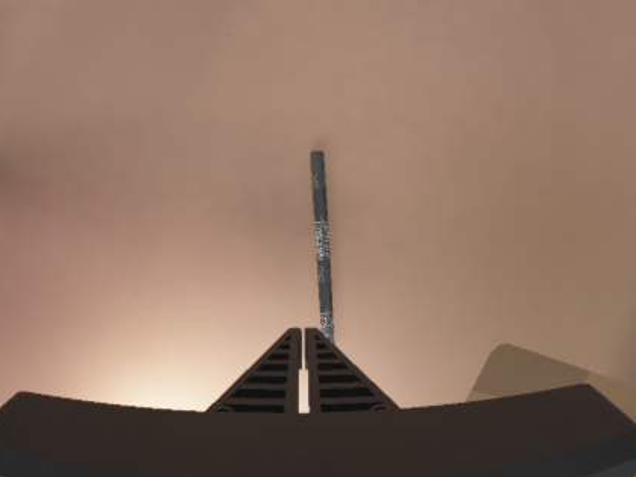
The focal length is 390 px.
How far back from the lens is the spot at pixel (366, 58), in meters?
Around 0.222 m.
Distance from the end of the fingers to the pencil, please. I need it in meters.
The pencil is 0.097 m away.
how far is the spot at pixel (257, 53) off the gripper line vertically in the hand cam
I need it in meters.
Around 0.145 m up, I think.
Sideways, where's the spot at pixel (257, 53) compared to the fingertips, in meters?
Something like 0.029 m to the left.
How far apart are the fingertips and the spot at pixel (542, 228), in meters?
Close to 0.209 m.
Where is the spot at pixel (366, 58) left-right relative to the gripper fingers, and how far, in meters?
Roughly 0.041 m to the right for the spot at pixel (366, 58).
